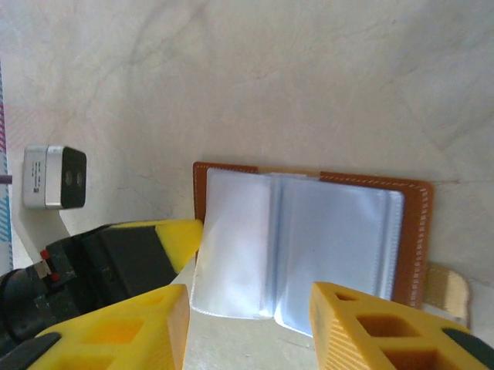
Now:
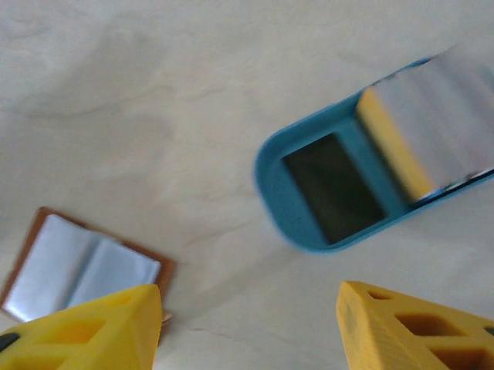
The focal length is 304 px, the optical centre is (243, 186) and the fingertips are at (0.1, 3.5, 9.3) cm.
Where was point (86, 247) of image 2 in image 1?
[272, 197]
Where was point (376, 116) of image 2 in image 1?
out of view
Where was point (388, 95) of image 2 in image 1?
out of view
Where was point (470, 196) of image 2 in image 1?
out of view
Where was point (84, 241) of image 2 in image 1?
[265, 189]
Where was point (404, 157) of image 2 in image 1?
out of view
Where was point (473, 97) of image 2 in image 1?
out of view
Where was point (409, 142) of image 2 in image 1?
out of view
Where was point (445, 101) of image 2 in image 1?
out of view
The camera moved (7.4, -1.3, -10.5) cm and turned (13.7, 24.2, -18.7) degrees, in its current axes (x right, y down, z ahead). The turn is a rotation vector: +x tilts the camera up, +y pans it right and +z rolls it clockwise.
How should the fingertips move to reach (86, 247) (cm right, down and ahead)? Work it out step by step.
Match in image 1: (272, 197)
Lens distortion: small
Corrected for the turn = (272, 197) rotated by (-13.7, -24.2, 18.7) degrees = (121, 262)
Parallax in x = 121 - 86 = 35 px
Pixels from centre = 121 - 243 = -122 px
Depth = (focal length * move right - pixels from centre * move ahead) / parallax = (304 * 7.4 - (-122) * (-10.5)) / 35 = (2249.6 - 1281) / 35 = 968.6 / 35 = 27.7 cm
Right of the camera: about -14.5 cm
Down from the camera: about 5.7 cm
Offset = (right, down, depth) - fingertips = (-14.5, 5.7, 27.7) - (0.1, 3.5, 9.3) = (-14.6, 2.2, 18.4) cm
Between the fingers? no
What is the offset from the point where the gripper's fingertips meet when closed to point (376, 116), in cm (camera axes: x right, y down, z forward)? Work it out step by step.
Match in image 1: out of view, so can't triangulate
Estimated depth: about 22.6 cm
Right of the camera = (x - centre x) * depth / focal length = (376 - 243) * 22.6 / 304 = 9.9 cm
Down from the camera = (y - centre y) * depth / focal length = (116 - 186) * 22.6 / 304 = -5.2 cm
Offset = (right, down, depth) - fingertips = (9.9, -5.2, 22.6) - (0.1, 3.5, 9.3) = (9.8, -8.7, 13.3) cm
Between the fingers? no
